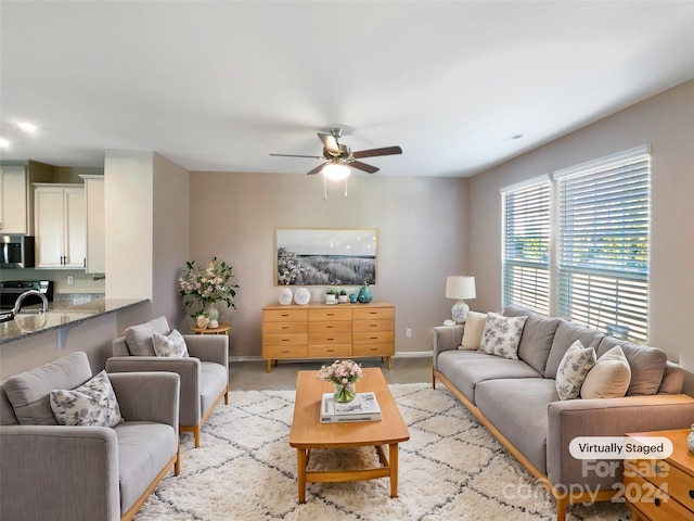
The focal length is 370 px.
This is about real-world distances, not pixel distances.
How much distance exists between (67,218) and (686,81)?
5.97 metres

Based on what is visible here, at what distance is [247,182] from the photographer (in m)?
5.08

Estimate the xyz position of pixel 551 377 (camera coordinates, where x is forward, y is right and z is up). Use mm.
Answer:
(2998, 1672, -953)

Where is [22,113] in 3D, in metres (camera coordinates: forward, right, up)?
(2.84, -2.51, 1.14)

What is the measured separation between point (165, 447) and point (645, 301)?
3315mm

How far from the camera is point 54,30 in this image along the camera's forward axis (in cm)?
178

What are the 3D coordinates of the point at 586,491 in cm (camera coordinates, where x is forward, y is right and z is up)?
(201, 131, -126)

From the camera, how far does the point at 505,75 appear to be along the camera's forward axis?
221 centimetres

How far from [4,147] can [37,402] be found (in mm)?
3274

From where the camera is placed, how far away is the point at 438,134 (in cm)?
334

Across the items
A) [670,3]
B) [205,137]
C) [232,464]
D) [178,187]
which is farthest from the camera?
[178,187]

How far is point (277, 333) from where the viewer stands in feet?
15.2

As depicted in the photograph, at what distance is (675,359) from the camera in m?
2.37

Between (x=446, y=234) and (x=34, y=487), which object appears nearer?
(x=34, y=487)

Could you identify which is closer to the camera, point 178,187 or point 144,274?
point 144,274

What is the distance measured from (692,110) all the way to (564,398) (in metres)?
1.97

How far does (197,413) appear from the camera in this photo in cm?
275

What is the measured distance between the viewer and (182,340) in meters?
3.34

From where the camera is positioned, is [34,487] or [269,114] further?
[269,114]

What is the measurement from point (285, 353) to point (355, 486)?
8.14 ft

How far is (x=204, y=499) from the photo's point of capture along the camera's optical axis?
222 cm

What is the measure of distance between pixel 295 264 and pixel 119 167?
2349 millimetres

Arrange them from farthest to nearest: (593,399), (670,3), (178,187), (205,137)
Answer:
(178,187)
(205,137)
(593,399)
(670,3)
